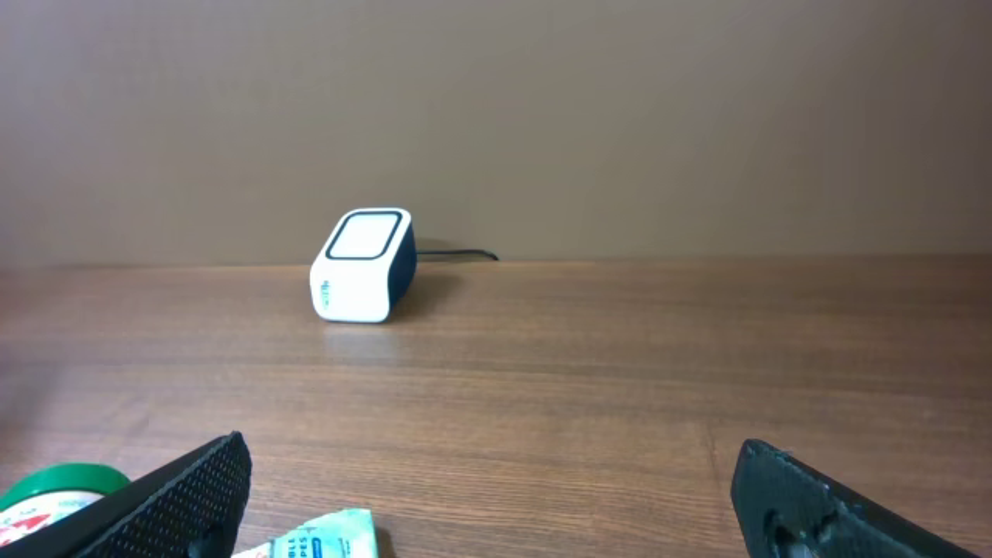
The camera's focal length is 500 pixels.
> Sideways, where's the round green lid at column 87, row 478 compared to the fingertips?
8.8 inches left
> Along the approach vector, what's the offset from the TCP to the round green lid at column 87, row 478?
5.1 inches
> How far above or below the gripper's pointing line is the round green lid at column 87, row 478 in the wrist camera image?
5.6 inches down
